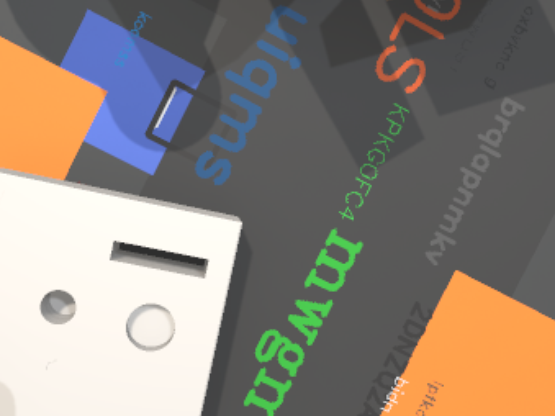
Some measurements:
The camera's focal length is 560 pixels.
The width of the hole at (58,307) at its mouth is 10 mm.
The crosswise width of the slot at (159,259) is 5 mm.
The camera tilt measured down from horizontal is 80°.
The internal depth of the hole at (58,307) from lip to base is 10 mm.
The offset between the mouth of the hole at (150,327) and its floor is 4 mm.
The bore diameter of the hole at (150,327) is 14 mm.
